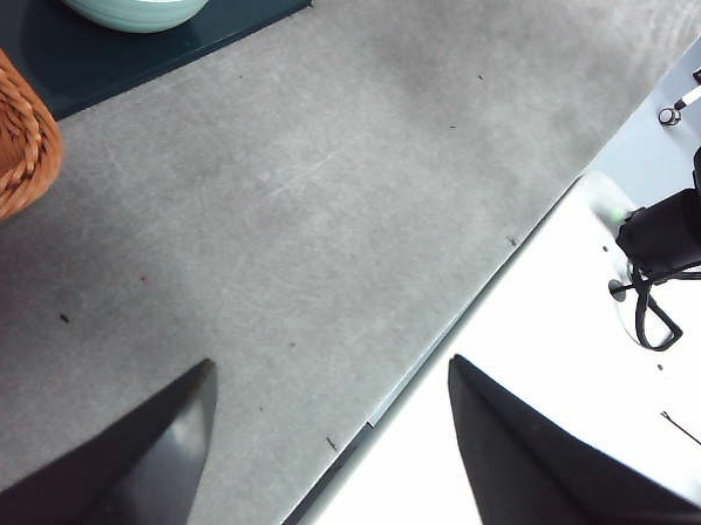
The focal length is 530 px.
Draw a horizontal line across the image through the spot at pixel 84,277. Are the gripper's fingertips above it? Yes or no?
no
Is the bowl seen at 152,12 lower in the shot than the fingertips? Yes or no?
no
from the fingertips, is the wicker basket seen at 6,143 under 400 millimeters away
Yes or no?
yes
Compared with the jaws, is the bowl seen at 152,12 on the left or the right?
left
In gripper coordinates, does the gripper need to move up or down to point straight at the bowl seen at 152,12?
up
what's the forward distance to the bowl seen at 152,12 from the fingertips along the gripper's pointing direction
~0.228 meters
